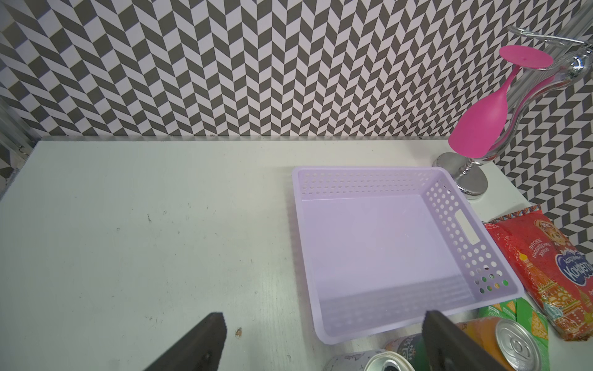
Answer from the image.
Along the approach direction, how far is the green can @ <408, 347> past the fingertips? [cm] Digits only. 8.5
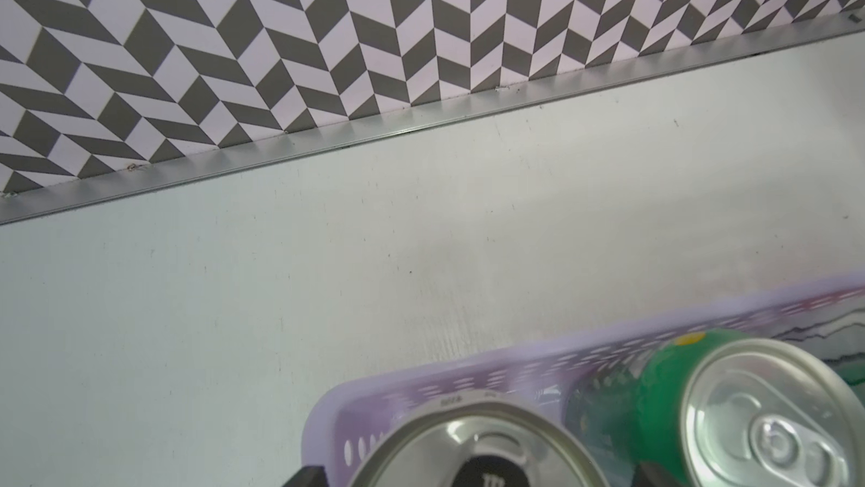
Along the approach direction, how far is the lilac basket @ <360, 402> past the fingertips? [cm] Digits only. 3.7
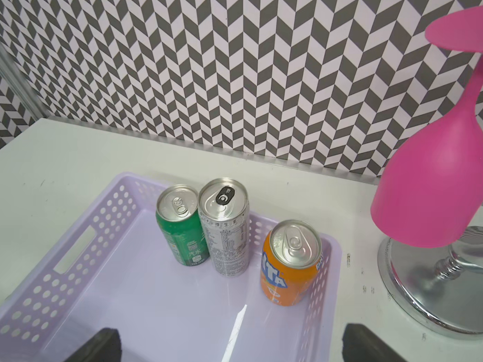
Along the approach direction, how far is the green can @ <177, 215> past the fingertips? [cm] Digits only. 17.7
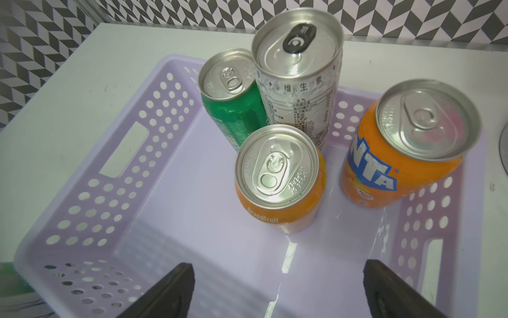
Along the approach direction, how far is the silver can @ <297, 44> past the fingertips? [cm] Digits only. 7.0
